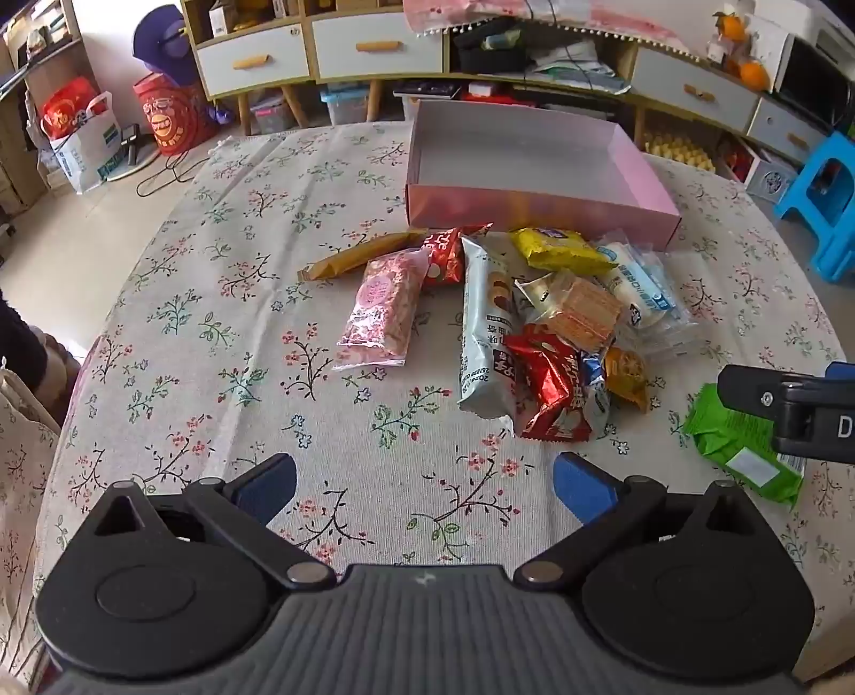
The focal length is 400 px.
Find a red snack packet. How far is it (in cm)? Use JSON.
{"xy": [550, 363], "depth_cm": 22.1}
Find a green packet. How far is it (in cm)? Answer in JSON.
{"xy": [735, 440], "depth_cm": 19.1}
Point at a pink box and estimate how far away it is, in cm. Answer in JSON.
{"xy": [512, 167], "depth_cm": 39.2}
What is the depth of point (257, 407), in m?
0.25
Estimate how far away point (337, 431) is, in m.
0.24
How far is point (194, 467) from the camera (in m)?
0.23
